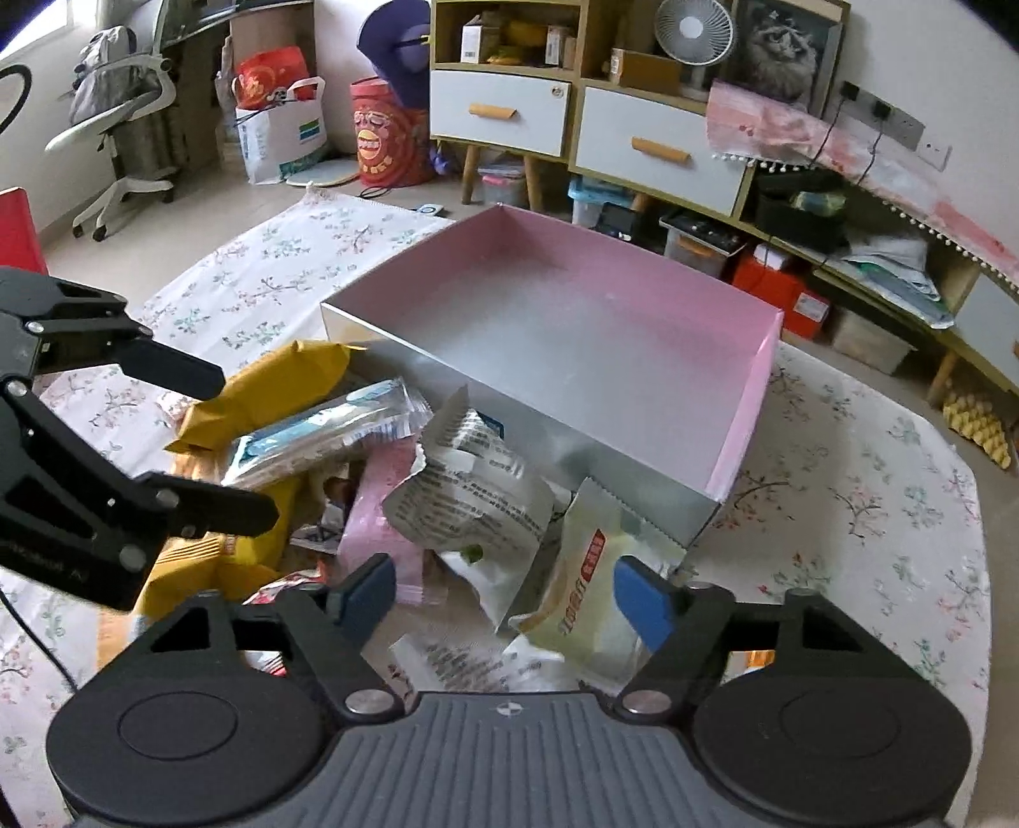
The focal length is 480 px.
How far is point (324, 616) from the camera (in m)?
0.080
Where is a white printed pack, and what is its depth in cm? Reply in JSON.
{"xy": [472, 504], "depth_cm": 17.4}
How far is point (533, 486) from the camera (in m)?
0.189
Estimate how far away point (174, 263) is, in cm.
101.8
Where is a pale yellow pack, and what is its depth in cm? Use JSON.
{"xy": [586, 593], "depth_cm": 19.2}
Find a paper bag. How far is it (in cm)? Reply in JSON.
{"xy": [284, 137], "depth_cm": 119.7}
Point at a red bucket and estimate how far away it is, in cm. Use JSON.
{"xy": [389, 134], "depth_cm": 109.9}
